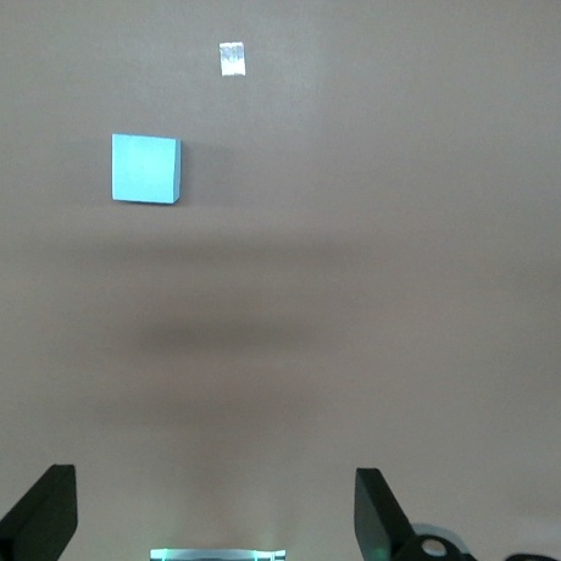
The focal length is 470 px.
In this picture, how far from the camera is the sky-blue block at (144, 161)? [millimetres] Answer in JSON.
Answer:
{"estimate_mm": 455}
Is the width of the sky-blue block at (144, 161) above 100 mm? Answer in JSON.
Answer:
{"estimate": false}
